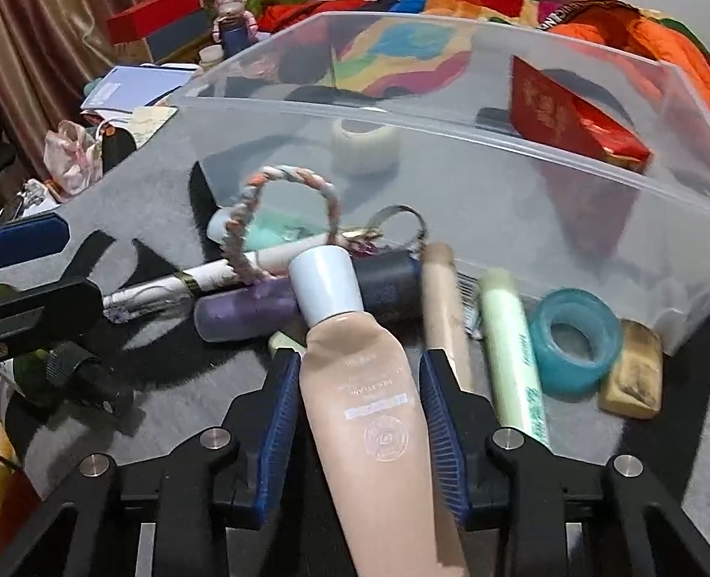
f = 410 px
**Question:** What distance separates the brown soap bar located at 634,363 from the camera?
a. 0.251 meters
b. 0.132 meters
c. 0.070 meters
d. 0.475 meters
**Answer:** b

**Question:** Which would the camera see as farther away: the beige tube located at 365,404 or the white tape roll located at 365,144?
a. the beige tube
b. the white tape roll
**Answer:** b

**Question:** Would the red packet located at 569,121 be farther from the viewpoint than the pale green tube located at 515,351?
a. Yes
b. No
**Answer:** a

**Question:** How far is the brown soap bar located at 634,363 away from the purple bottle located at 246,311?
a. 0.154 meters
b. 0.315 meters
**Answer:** a

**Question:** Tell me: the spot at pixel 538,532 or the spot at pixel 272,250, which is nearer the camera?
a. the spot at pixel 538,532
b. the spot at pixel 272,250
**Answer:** a

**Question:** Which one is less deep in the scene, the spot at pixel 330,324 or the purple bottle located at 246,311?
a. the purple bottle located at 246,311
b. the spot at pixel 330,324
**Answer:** b

